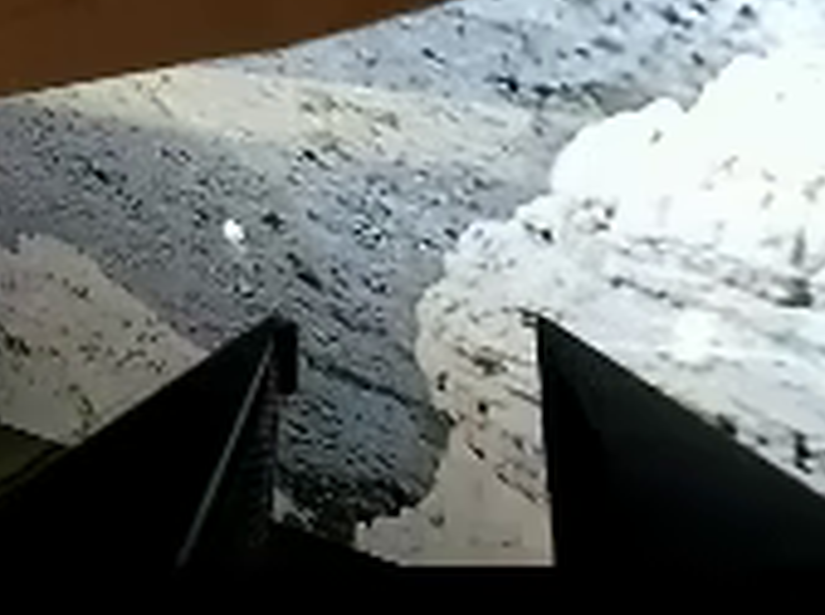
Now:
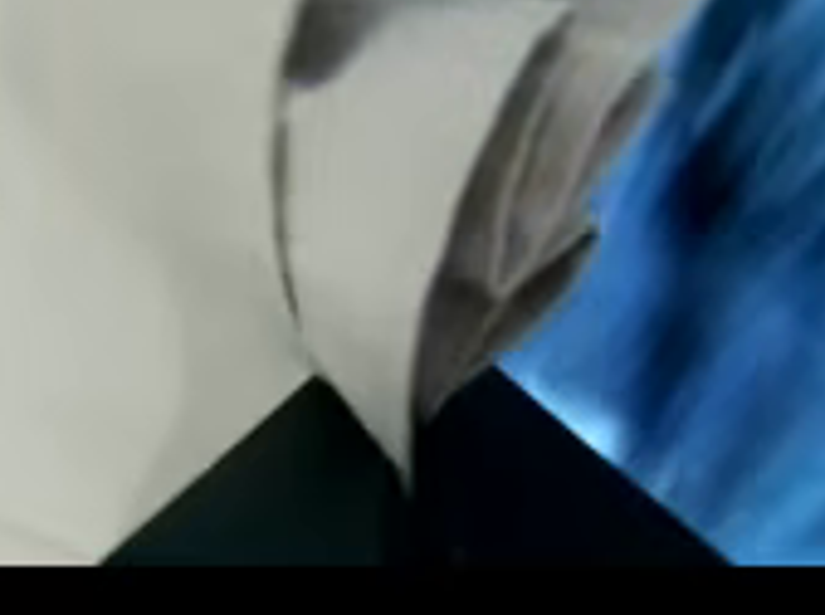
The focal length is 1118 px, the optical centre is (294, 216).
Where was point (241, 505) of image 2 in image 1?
on the gripper
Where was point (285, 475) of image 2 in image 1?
on the gripper
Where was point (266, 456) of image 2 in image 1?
on the gripper
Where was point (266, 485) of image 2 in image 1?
on the gripper
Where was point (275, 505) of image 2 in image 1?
on the gripper
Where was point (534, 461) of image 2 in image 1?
on the gripper
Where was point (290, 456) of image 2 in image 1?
on the gripper
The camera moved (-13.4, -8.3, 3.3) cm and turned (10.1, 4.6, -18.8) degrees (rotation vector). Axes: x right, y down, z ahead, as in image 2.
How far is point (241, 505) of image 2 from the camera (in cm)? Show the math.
Same point in image 1: it moves with the camera, so can't triangulate
Depth by eye ~ 10.8 cm
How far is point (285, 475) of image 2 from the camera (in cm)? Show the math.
Same point in image 1: it moves with the camera, so can't triangulate
Depth by eye ~ 11.4 cm
